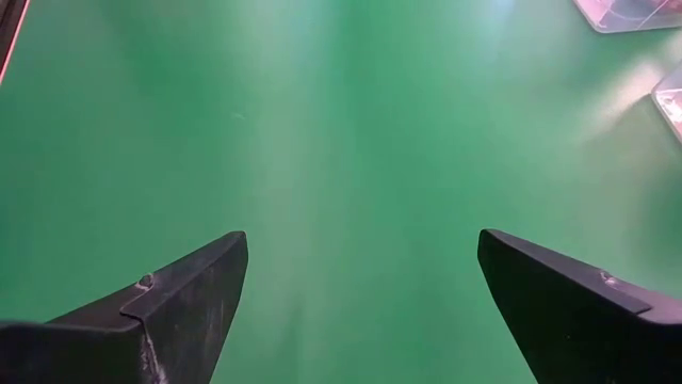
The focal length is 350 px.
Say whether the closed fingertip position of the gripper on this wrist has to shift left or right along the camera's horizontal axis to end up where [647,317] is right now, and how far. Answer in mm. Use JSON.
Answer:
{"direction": "right", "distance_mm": 41}

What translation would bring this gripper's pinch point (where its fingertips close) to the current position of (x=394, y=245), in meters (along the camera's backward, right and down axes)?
(-0.105, 0.023, 0.014)

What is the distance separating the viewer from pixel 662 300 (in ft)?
0.209

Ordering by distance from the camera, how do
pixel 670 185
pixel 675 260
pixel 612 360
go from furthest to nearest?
pixel 670 185 > pixel 675 260 > pixel 612 360

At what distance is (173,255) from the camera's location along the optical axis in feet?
0.681

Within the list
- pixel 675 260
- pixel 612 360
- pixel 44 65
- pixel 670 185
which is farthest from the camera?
pixel 44 65

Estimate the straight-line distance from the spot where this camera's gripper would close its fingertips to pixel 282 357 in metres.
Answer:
0.111

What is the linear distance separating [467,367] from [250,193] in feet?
0.535

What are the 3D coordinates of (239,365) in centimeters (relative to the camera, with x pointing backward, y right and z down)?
(-18.3, -5.3, 9.2)

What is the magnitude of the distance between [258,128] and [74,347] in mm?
217

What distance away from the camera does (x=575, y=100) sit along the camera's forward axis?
0.885 feet

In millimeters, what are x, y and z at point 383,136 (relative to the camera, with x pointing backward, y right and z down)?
(-250, 31, -41)

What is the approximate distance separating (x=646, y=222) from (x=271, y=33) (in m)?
0.311

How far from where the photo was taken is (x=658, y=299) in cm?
6.4

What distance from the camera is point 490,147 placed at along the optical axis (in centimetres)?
24.8

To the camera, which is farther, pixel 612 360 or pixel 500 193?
pixel 500 193

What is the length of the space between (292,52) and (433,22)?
0.422 feet

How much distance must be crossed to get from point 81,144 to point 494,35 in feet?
1.111

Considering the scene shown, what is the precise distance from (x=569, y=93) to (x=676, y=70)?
77 mm

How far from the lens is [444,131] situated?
253mm

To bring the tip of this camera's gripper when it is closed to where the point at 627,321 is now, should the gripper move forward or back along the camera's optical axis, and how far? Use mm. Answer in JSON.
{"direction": "back", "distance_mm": 50}

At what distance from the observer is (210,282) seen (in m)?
0.082

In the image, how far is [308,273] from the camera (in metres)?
0.205

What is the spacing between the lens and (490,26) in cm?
30.6

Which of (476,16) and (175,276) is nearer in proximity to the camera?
(175,276)

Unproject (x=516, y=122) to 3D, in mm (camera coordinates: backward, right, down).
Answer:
(-259, 133, -53)

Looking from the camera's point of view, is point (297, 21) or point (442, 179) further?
point (297, 21)
